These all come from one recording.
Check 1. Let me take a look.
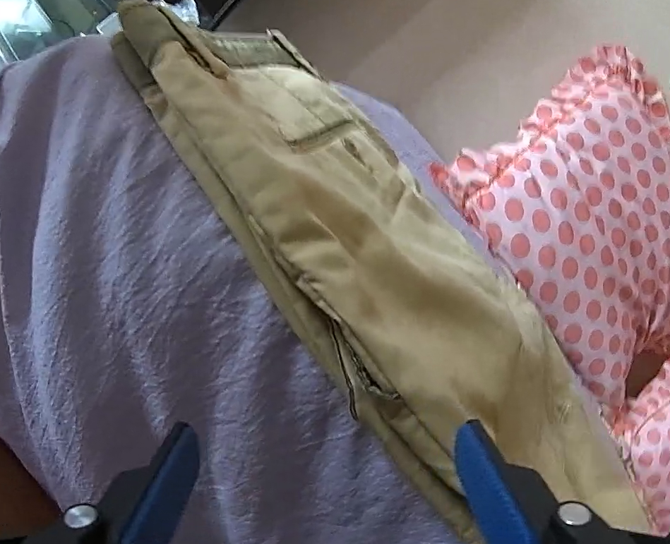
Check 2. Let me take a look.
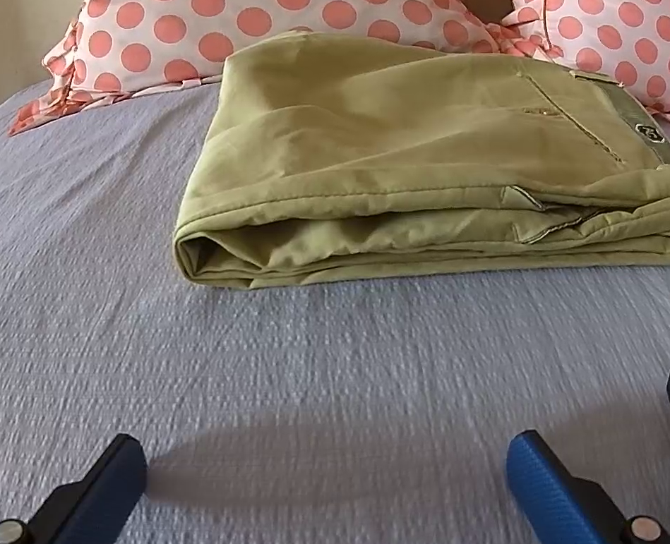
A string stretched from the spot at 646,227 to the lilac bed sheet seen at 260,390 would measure 7 in.
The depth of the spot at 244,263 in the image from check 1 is 6 in.
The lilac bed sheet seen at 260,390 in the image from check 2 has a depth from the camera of 5 in.
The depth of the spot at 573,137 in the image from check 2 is 9 in.
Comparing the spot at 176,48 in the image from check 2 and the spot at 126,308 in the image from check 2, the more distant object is the spot at 176,48 in the image from check 2.
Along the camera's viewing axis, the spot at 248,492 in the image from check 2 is 4 in out.
